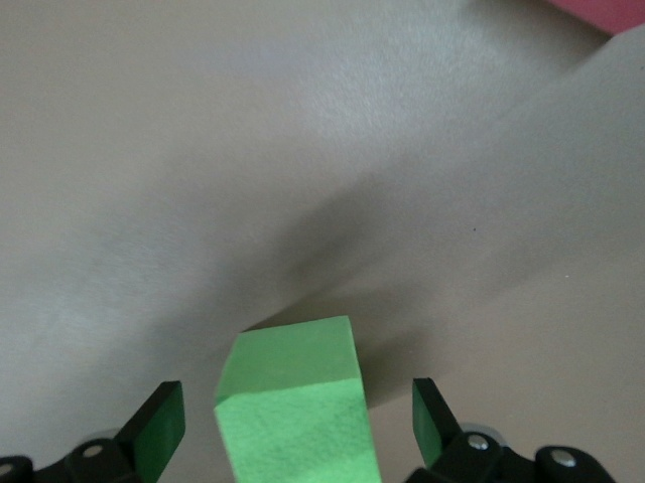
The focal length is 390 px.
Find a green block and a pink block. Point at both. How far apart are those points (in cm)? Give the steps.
Green block: at (289, 403), depth ~ 14.3 cm
Pink block: at (615, 17), depth ~ 16.2 cm
Offset across the image ~ 20.4 cm
Depth offset = 16.2 - 14.3 = 1.9 cm
Straight-line distance = sqrt(offset across the image**2 + depth offset**2) = sqrt(20.4**2 + 1.9**2) = 20.5 cm
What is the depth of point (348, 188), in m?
0.191
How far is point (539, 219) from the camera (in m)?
0.194
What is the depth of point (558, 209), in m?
0.192
